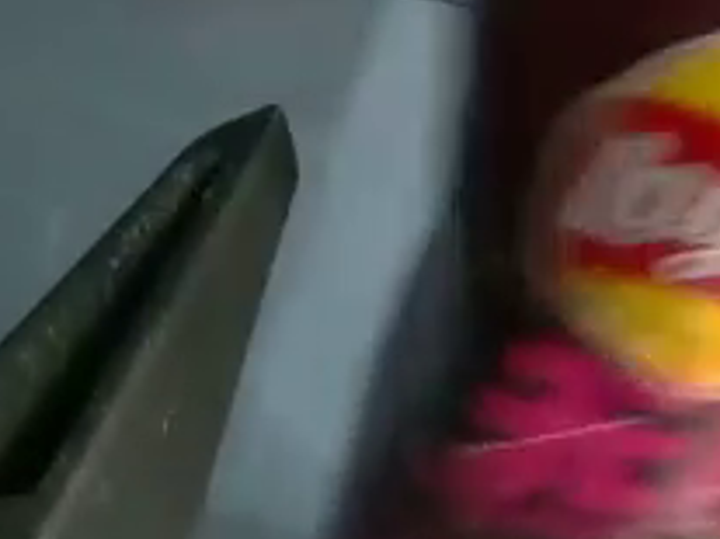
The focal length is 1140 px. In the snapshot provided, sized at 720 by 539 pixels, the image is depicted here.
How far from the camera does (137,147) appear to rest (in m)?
0.367

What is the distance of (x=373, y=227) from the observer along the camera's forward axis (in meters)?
0.353

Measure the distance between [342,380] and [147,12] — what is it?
18.0cm

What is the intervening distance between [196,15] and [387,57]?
0.067 metres

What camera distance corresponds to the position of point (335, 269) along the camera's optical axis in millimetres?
338

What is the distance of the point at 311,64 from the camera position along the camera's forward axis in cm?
41.5

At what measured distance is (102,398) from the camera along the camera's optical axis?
93 millimetres

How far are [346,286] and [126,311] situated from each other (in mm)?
229

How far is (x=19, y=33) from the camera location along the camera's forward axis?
0.403 metres

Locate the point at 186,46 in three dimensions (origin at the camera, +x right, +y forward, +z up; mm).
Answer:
(-56, 410, 76)

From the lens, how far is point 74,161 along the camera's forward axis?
358 millimetres

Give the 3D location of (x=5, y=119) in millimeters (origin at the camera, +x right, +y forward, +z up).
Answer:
(-100, 369, 45)

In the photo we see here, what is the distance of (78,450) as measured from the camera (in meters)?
0.089

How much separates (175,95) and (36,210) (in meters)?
0.069

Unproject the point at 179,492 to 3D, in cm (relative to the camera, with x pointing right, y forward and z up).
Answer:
(-1.4, 10.4, -1.9)

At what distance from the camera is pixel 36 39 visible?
402 millimetres
